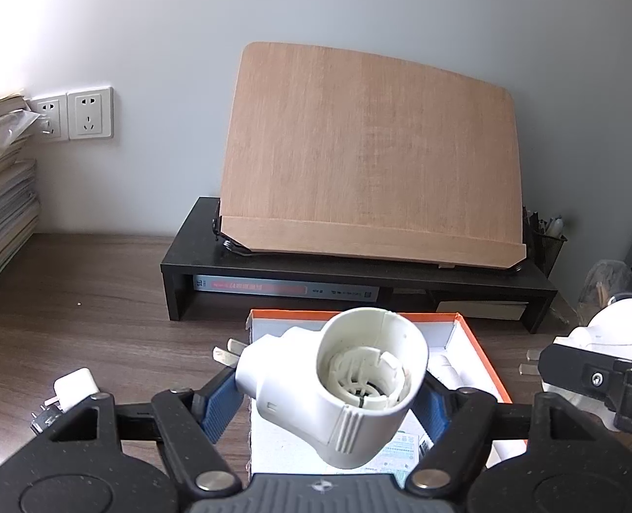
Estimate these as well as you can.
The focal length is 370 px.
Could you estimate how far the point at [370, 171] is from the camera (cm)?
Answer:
41.9cm
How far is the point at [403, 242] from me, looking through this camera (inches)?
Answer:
15.8in
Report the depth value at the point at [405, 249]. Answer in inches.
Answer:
15.8in
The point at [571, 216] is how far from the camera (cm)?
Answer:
59.9cm
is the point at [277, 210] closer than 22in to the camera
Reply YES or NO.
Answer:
YES
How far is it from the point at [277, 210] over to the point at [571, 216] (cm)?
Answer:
58.8cm
